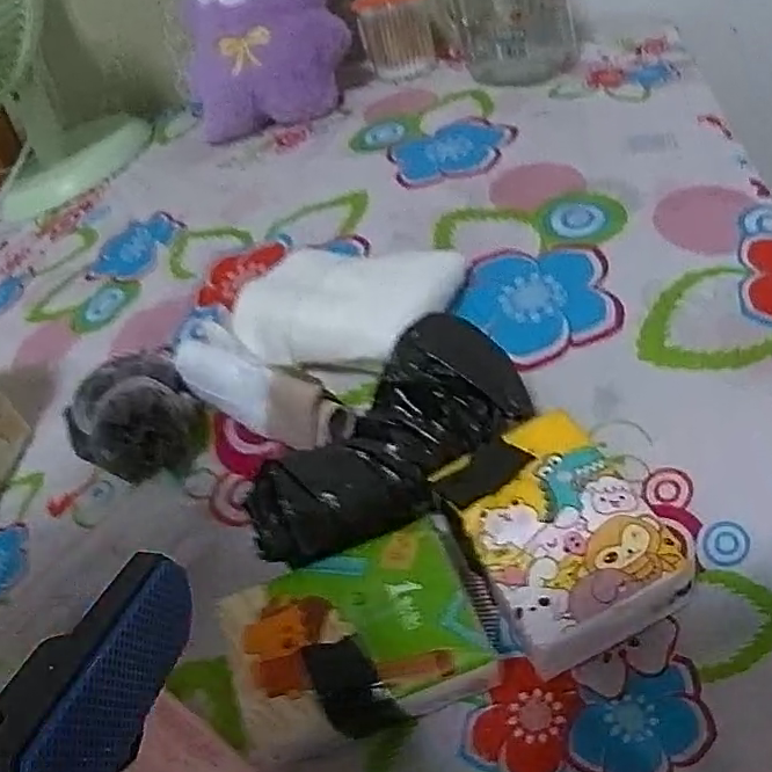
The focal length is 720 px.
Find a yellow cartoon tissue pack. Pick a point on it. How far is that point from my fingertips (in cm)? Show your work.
Where the fingertips would meet: pixel (490, 554), depth: about 12.9 cm
Yellow cartoon tissue pack: pixel (577, 559), depth: about 18.8 cm
Forward = object depth - fingertip depth = 18.8 - 12.9 = 5.9 cm
Right of the fingertips: about 2.4 cm
Down from the fingertips: about 1.9 cm
Straight-line distance = sqrt(forward^2 + right^2 + down^2) = sqrt(5.9^2 + 2.4^2 + 1.9^2) = 6.6 cm
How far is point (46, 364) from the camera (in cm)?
35.7
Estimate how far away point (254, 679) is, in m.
0.17
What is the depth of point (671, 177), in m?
0.37
